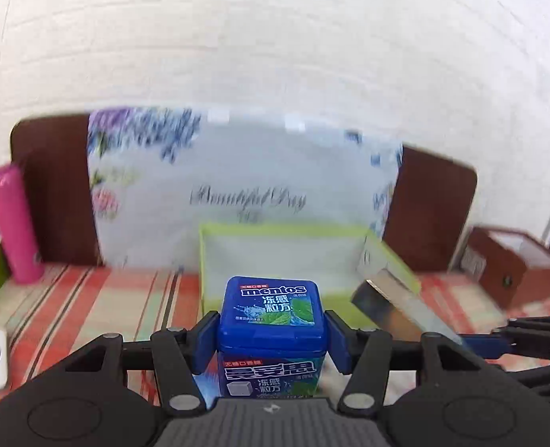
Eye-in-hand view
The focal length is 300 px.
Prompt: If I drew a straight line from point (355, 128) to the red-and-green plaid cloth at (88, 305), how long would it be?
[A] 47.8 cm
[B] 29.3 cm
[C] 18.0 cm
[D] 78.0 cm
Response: [A]

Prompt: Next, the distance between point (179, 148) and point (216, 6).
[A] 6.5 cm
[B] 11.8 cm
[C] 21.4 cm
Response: [C]

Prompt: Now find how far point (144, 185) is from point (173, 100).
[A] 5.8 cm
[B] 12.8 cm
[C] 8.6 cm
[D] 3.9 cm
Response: [B]

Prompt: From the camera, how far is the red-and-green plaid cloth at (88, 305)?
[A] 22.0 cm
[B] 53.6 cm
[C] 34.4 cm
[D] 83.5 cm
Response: [C]

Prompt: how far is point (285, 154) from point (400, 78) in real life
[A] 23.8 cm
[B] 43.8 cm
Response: [A]

